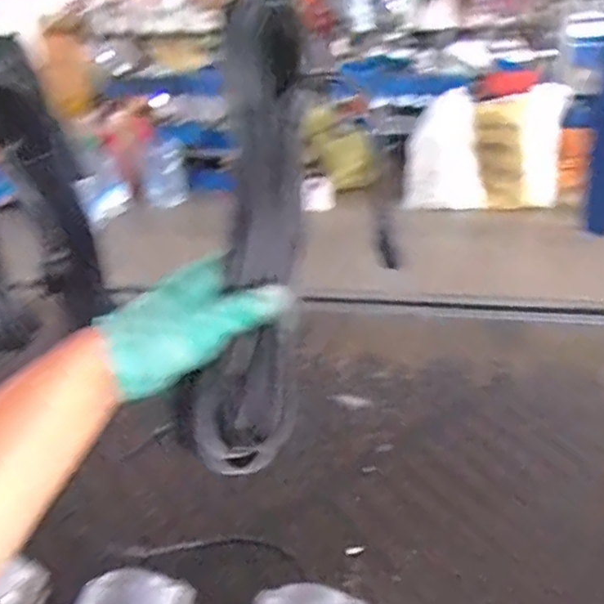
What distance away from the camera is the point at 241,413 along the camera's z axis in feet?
1.450

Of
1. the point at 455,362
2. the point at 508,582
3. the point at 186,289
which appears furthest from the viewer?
the point at 455,362

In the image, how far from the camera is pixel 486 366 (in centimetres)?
120.2

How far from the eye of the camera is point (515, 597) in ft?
2.533

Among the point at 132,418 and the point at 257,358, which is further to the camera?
the point at 132,418

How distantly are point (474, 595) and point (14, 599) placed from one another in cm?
54.2

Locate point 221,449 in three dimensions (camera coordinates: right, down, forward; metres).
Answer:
(-0.056, 0.103, 0.433)

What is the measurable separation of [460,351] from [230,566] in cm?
63.0

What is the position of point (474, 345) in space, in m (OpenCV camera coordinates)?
(0.345, 0.087, 1.226)

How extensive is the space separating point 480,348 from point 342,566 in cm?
56.7

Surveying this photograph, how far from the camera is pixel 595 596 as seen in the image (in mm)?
790

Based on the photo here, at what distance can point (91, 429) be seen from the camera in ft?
1.405

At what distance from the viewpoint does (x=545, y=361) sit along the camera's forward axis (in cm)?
119.6

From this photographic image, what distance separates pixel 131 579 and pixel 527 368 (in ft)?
2.719

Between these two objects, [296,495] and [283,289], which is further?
[296,495]

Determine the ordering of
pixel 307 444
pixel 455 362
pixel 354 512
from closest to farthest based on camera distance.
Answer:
pixel 354 512, pixel 307 444, pixel 455 362

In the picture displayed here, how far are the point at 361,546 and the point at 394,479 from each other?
0.135 m

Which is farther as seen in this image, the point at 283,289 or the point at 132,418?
the point at 132,418

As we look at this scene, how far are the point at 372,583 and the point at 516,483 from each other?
0.288 metres

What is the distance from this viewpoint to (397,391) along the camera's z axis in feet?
3.774

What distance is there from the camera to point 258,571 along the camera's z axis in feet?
2.655

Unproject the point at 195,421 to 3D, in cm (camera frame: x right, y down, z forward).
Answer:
(-7.4, 8.3, 43.2)

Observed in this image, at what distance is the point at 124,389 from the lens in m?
0.437
